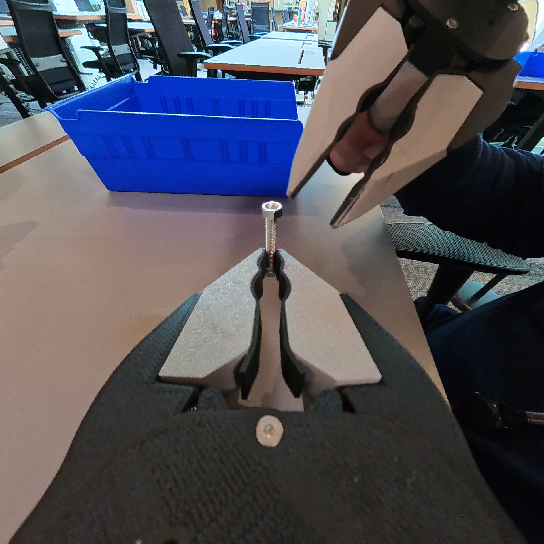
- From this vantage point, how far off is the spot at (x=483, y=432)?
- The camera is 0.194 m from the spot at (x=483, y=432).
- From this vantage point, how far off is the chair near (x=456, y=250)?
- The camera is 0.370 m from the chair near (x=456, y=250).
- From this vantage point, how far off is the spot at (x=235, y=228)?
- The camera is 0.285 m from the spot at (x=235, y=228).
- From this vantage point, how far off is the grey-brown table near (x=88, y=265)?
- The camera is 0.237 m from the grey-brown table near (x=88, y=265).
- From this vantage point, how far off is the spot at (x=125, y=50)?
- The camera is 2.799 m from the spot at (x=125, y=50).
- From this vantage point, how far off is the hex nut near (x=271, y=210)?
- The camera is 0.112 m from the hex nut near (x=271, y=210).
